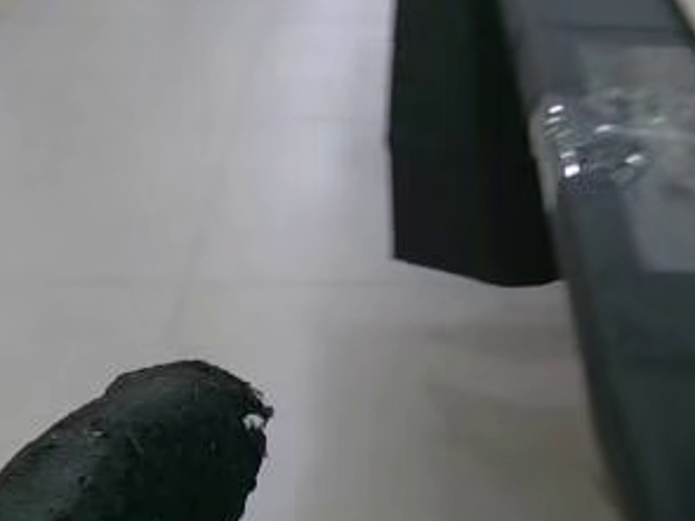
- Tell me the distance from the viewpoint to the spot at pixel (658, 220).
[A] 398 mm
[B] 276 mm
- B
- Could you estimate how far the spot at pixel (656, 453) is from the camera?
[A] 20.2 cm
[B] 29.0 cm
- A
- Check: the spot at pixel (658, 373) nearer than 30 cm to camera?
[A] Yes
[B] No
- A
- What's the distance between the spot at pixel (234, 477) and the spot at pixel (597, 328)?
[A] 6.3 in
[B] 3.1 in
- A
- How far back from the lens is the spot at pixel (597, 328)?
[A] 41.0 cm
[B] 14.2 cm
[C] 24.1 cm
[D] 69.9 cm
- C
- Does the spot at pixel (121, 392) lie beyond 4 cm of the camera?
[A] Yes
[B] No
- A
